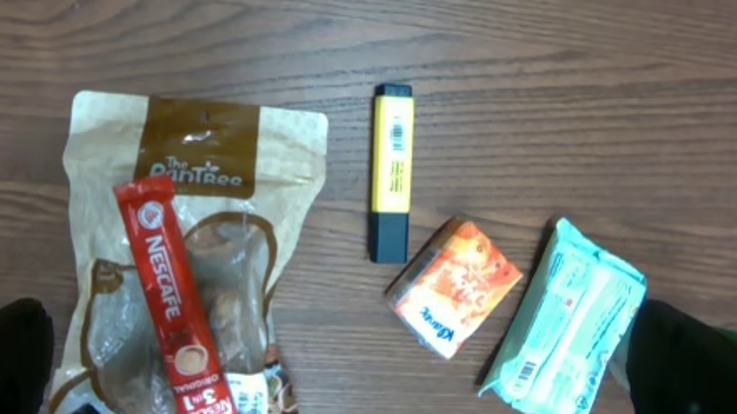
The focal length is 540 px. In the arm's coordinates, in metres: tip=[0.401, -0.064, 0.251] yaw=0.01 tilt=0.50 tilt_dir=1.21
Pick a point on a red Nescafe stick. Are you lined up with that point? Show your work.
Red Nescafe stick: at (204, 404)
Spot straight below the gripper: (255, 199)
Offset right in the picture ≈ -0.029 m
Offset up in the picture ≈ -0.116 m
Picture right, in the arm's axes = (cos(yaw), sin(yaw)) = (cos(0.01), sin(0.01)) = (1.000, 0.010)
Picture up, in the arm's axes = (-sin(yaw), cos(yaw)) = (-0.010, 1.000)
Move = offset right × picture right + offset up × picture up = -0.029 × (1.000, 0.010) + (-0.116) × (-0.010, 1.000) = (-0.028, -0.116) m
Target = tip + move = (0.401, -0.064) + (-0.028, -0.116) = (0.373, -0.180) m
Distance to move = √((-0.028)² + (-0.116)²) = 0.119 m
Lined up (within 0.02 m)? 0.119 ≥ 0.02, so no
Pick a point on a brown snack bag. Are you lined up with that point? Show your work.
Brown snack bag: at (237, 152)
Spot straight below the gripper: (255, 199)
Offset right in the picture ≈ -0.011 m
Offset up in the picture ≈ 0.027 m
Picture right, in the arm's axes = (cos(yaw), sin(yaw)) = (cos(0.01), sin(0.01)) = (1.000, 0.010)
Picture up, in the arm's axes = (-sin(yaw), cos(yaw)) = (-0.010, 1.000)
Move = offset right × picture right + offset up × picture up = -0.011 × (1.000, 0.010) + 0.027 × (-0.010, 1.000) = (-0.011, 0.027) m
Target = tip + move = (0.401, -0.064) + (-0.011, 0.027) = (0.390, -0.037) m
Distance to move = √((-0.011)² + 0.027²) = 0.029 m
Lined up (within 0.02 m)? 0.029 ≥ 0.02, so no
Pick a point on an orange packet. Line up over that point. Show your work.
Orange packet: at (459, 277)
Spot straight below the gripper: (255, 199)
Offset right in the picture ≈ 0.128 m
Offset up in the picture ≈ -0.051 m
Picture right, in the arm's axes = (cos(yaw), sin(yaw)) = (cos(0.01), sin(0.01)) = (1.000, 0.010)
Picture up, in the arm's axes = (-sin(yaw), cos(yaw)) = (-0.010, 1.000)
Move = offset right × picture right + offset up × picture up = 0.128 × (1.000, 0.010) + (-0.051) × (-0.010, 1.000) = (0.129, -0.050) m
Target = tip + move = (0.401, -0.064) + (0.129, -0.050) = (0.530, -0.114) m
Distance to move = √(0.129² + (-0.050)²) = 0.138 m
Lined up already (within 0.02 m)? 0.138 ≥ 0.02, so no
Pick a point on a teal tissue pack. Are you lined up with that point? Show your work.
Teal tissue pack: at (586, 294)
Spot straight below the gripper: (255, 199)
Offset right in the picture ≈ 0.219 m
Offset up in the picture ≈ -0.066 m
Picture right, in the arm's axes = (cos(yaw), sin(yaw)) = (cos(0.01), sin(0.01)) = (1.000, 0.010)
Picture up, in the arm's axes = (-sin(yaw), cos(yaw)) = (-0.010, 1.000)
Move = offset right × picture right + offset up × picture up = 0.219 × (1.000, 0.010) + (-0.066) × (-0.010, 1.000) = (0.220, -0.064) m
Target = tip + move = (0.401, -0.064) + (0.220, -0.064) = (0.621, -0.128) m
Distance to move = √(0.220² + (-0.064)²) = 0.229 m
Lined up (within 0.02 m)? 0.229 ≥ 0.02, so no
